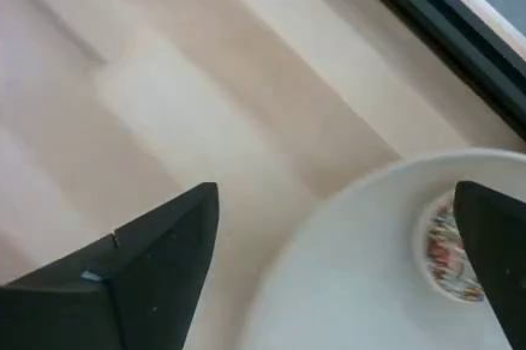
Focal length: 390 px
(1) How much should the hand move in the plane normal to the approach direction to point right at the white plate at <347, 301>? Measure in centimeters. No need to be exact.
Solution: 1 centimeter to the right; 7 centimeters down
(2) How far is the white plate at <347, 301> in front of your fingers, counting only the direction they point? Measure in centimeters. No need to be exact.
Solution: 4 centimeters
